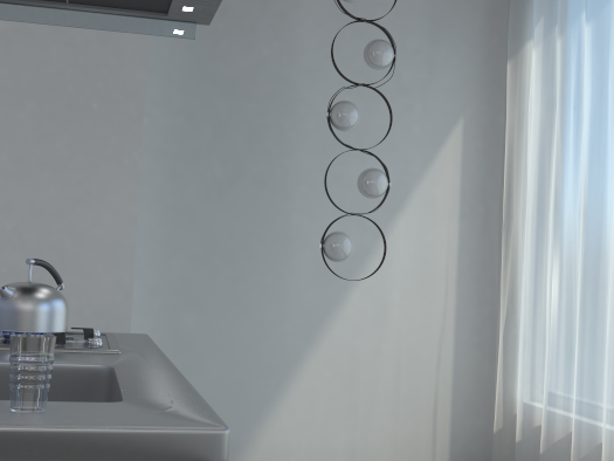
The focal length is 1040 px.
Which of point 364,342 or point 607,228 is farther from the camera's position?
point 364,342

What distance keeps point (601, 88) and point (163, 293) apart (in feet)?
8.51

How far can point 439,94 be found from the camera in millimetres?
6173

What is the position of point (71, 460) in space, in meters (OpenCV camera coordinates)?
(-0.34, 0.34, 1.54)

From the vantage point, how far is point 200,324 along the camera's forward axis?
5841 mm

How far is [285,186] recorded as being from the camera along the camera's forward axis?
597 centimetres

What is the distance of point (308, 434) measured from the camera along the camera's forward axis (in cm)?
595

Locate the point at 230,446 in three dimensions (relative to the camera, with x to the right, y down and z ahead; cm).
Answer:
(-42, 121, 585)

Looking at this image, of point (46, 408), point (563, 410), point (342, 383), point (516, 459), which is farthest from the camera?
point (342, 383)

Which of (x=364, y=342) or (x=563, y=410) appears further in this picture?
(x=364, y=342)

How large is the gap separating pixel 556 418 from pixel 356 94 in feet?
7.13

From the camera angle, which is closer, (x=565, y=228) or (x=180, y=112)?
(x=565, y=228)

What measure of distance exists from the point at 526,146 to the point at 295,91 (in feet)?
4.47

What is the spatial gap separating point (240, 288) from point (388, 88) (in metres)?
1.47

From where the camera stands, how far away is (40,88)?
4.86 metres

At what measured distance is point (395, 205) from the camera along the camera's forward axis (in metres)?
6.10

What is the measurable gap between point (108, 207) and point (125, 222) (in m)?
0.11

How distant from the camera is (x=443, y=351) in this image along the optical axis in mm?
6129

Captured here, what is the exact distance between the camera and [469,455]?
6143 millimetres

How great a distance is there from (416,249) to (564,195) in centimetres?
113

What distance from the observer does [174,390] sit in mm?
2042

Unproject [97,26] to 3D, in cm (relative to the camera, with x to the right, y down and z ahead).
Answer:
(-73, -72, 364)

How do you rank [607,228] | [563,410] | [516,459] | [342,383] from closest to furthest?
[607,228]
[563,410]
[516,459]
[342,383]
